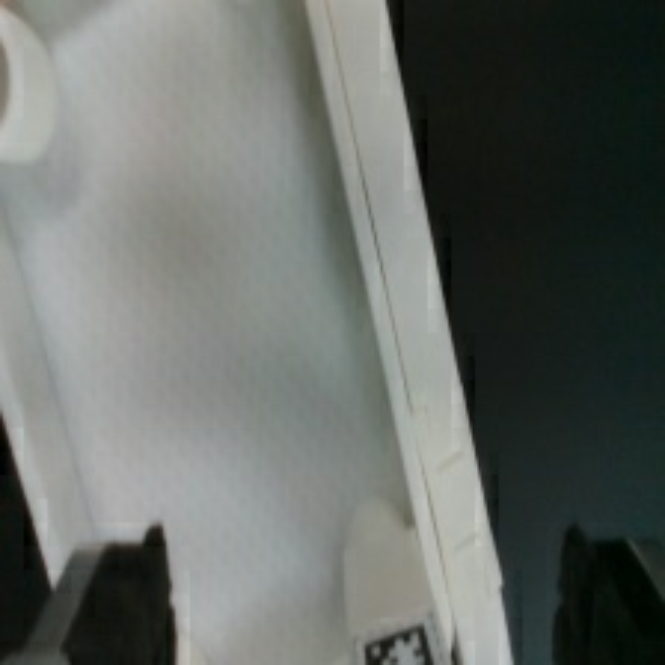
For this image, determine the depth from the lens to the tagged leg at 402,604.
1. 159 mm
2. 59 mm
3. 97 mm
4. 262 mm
1
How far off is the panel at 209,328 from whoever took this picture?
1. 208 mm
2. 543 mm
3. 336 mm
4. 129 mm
1
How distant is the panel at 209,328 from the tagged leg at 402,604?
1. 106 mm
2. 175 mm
1
